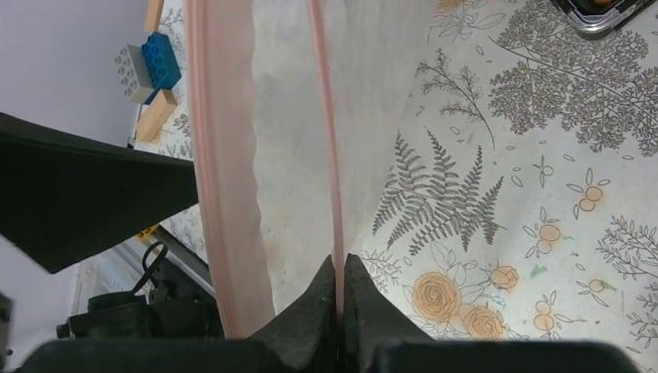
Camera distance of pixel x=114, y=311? 40.3 cm.
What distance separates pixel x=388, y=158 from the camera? It's roughly 36.0 cm from the lens.
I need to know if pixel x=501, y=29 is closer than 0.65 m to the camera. Yep
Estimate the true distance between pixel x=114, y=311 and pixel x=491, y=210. I'd say 34.4 cm.
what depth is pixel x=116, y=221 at Pixel x=116, y=221 sits about 17.2 cm away.
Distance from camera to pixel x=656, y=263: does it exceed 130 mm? Yep
